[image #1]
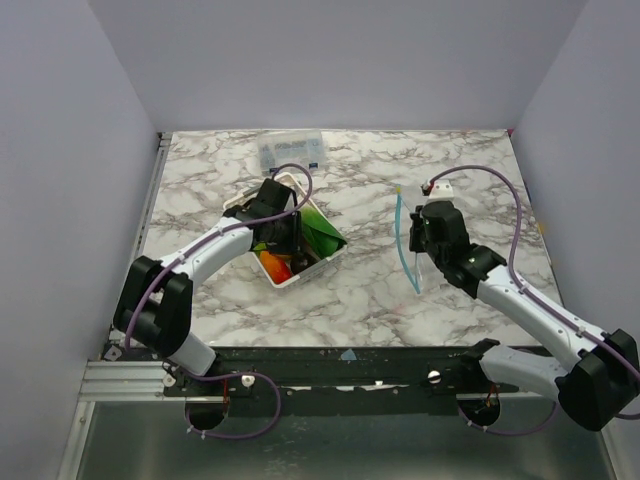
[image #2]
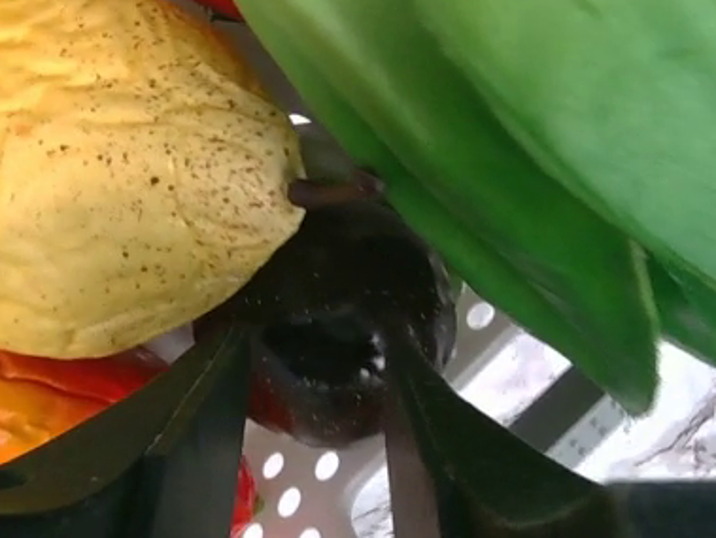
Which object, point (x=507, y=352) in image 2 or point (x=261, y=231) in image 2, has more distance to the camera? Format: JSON {"result": "point (x=507, y=352) in image 2"}
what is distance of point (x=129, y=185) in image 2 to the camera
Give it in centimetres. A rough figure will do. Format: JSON {"result_cm": 11}
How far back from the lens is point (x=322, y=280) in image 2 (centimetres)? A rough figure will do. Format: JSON {"result_cm": 16}
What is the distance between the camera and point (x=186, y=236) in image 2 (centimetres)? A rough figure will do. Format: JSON {"result_cm": 12}
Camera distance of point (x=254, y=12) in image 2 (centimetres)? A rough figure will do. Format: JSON {"result_cm": 9}
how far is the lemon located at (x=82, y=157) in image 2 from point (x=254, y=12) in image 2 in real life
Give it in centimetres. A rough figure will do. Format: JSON {"result_cm": 4}
